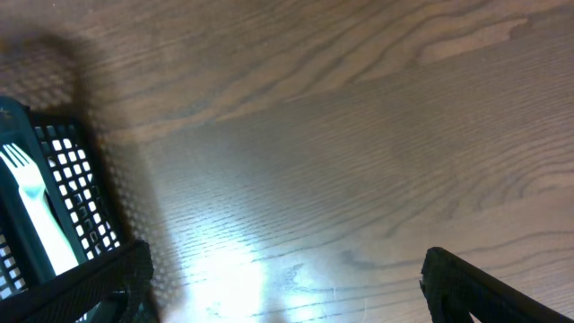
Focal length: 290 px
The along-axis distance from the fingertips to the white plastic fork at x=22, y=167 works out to eighteen centimetres.
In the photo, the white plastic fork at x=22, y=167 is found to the left of the gripper.
